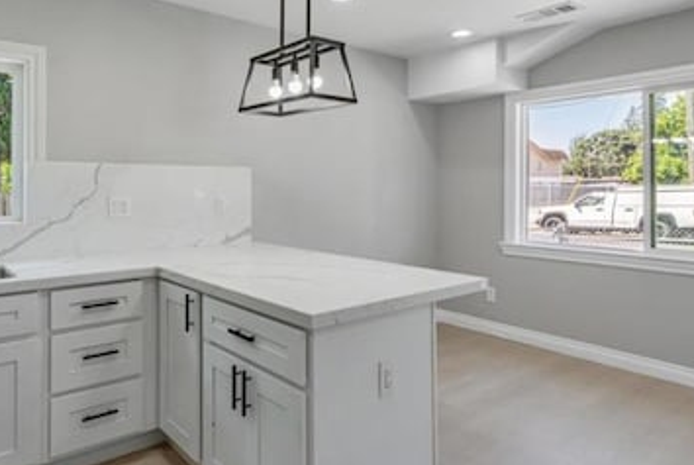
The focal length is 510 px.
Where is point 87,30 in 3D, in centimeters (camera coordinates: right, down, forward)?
(-148, -115, 263)

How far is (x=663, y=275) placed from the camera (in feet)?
12.5

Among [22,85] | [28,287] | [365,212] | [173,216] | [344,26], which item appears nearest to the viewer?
[28,287]

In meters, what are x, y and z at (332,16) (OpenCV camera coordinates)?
(-0.11, -1.49, 3.40)

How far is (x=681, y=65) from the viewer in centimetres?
358

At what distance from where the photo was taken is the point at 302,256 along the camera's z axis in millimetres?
2716

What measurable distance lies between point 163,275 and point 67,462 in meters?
0.91

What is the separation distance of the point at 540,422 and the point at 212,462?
6.06 ft

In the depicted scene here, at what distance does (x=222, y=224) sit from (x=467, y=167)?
2.50 metres

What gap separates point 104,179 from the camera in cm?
271

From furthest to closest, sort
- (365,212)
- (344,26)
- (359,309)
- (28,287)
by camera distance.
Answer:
(365,212) > (344,26) > (28,287) > (359,309)

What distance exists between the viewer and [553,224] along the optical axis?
4449 mm

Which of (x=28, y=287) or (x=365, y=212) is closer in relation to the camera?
(x=28, y=287)

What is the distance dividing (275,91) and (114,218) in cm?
122

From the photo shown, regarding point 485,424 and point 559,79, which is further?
point 559,79

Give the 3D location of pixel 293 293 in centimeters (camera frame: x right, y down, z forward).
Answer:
(-20, 21, 183)

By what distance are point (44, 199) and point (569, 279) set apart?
3.72 m

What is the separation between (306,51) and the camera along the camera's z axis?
83.6 inches

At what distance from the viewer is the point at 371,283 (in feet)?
6.58

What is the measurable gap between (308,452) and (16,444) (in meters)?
1.30

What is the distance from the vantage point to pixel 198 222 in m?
3.13

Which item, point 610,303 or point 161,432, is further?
point 610,303

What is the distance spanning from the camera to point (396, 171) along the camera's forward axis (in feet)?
15.2
